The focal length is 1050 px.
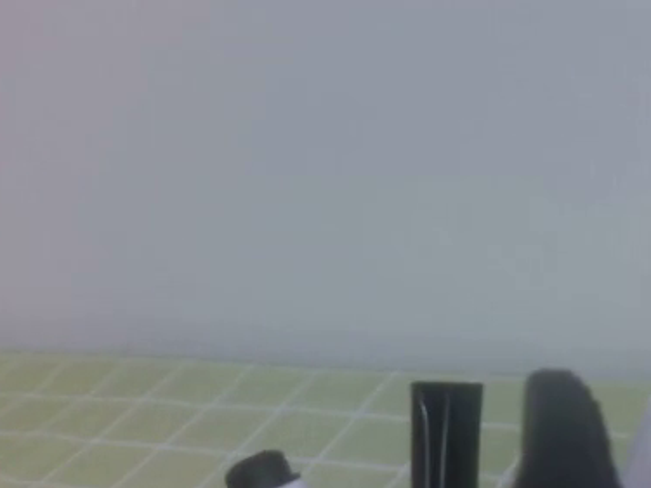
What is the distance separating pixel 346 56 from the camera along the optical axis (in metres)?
0.479

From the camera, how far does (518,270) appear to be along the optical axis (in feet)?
1.607

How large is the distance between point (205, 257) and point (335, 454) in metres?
0.154

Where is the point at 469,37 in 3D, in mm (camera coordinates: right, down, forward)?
(62, -89, 448)

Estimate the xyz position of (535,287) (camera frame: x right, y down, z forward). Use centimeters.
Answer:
(9.9, 2.1, 49.1)

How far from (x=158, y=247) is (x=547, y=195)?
0.227 m

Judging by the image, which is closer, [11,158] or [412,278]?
[412,278]

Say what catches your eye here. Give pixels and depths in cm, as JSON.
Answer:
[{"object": "black-capped marker", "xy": [443, 461], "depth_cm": 23.8}]

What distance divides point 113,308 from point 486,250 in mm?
241

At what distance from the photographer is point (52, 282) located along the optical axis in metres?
0.636

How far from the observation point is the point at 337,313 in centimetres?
55.1

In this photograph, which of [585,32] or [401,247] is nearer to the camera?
[585,32]

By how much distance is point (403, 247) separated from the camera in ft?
1.682

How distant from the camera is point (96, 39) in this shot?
1.772 ft

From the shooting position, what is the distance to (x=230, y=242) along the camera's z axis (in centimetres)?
56.1

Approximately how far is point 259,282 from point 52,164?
0.441 ft

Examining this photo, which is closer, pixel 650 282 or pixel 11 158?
pixel 650 282

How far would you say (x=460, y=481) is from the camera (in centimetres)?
23.7
